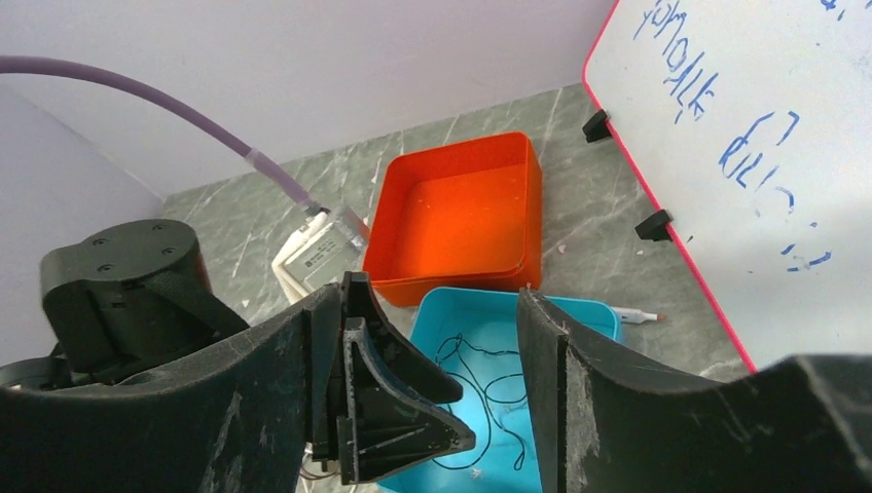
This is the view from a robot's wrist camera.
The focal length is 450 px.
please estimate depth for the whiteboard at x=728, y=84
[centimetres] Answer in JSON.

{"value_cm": 35}

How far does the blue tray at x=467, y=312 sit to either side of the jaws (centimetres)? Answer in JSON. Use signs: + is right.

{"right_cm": 3}

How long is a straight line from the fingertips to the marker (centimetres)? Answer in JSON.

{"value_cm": 31}

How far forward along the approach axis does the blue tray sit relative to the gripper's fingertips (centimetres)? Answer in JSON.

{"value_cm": 17}

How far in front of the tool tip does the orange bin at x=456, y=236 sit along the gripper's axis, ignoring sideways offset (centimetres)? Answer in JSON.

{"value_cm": 27}

